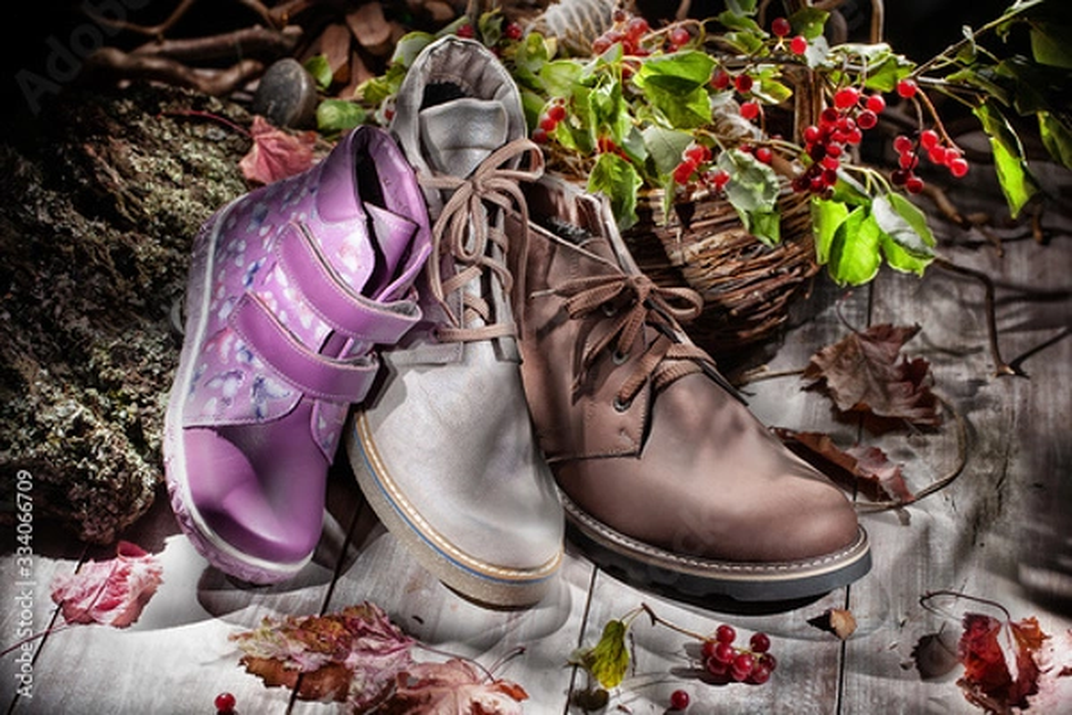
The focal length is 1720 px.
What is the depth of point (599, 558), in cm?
88.7
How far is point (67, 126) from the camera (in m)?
0.965
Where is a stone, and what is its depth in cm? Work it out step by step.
Location: (286, 95)
Edge pixels: (277, 61), (297, 127)
Size in pixels = √((297 − 277)² + (127 − 61)²) = 69 px
Real size ≈ 4.4 cm
Distance from the camera = focal length × real size / size in pixels = 1720 × 4.4 / 69 = 109.7 cm
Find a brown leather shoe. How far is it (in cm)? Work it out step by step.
Location: (660, 428)
Edge pixels: (513, 217), (785, 599)
Size in pixels = √((785 − 513)² + (599 − 217)²) = 469 px
Real size ≈ 24.1 cm
Distance from the camera = focal length × real size / size in pixels = 1720 × 24.1 / 469 = 88.4 cm
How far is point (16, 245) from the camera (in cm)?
90.2
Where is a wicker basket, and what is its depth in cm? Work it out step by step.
Location: (726, 265)
Edge pixels: (635, 226), (803, 295)
Size in pixels = √((803 − 635)² + (295 − 226)²) = 182 px
Real size ≈ 10.3 cm
Distance from the camera = focal length × real size / size in pixels = 1720 × 10.3 / 182 = 97.3 cm
